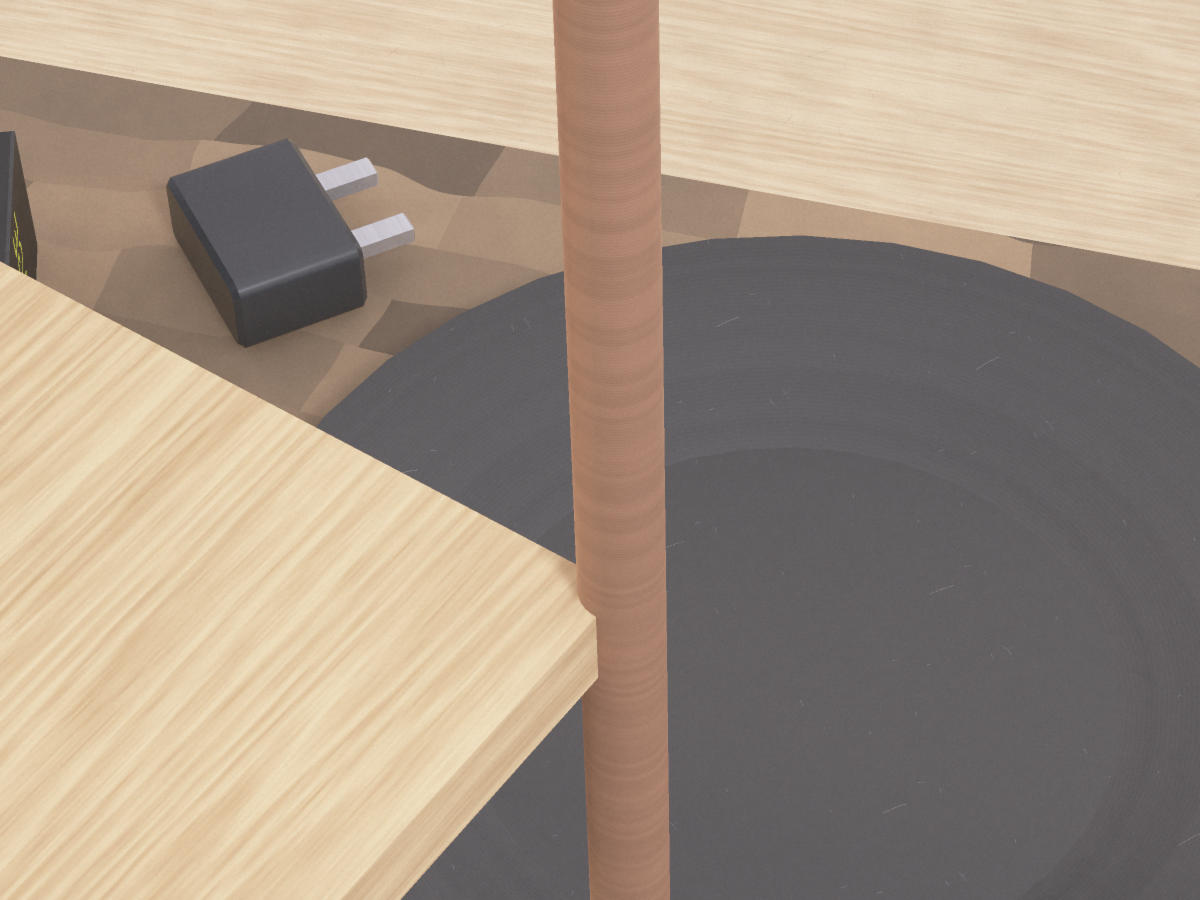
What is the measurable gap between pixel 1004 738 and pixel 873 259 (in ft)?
0.43

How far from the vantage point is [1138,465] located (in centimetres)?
76.6

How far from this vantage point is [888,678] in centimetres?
73.8

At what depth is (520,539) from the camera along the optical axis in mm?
422

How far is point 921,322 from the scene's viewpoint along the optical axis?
2.604ft

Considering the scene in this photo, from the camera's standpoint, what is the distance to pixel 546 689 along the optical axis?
410 millimetres

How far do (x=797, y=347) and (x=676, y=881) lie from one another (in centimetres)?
14.7

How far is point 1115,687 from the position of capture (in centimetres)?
73.5

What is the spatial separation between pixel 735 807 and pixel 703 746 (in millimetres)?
17

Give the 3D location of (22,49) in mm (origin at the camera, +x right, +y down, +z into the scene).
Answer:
(-305, -211, 1815)

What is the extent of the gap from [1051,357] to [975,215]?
3.079 feet

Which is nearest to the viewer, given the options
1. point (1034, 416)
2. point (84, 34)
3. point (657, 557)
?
point (657, 557)

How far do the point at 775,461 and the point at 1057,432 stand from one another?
64 millimetres

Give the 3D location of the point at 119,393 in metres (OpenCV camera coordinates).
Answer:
(-0.061, -0.007, 0.440)

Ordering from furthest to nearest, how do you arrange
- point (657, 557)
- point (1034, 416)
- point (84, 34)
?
point (84, 34) > point (1034, 416) > point (657, 557)

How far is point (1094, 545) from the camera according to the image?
0.76 metres

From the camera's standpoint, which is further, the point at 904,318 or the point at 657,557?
the point at 904,318

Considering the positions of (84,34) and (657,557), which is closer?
(657,557)

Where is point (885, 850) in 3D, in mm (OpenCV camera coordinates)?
(59, 82, 708)

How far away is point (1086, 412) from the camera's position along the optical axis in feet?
2.55

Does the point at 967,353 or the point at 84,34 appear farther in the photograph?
the point at 84,34

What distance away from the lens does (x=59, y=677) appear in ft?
1.34

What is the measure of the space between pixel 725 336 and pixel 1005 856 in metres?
0.15
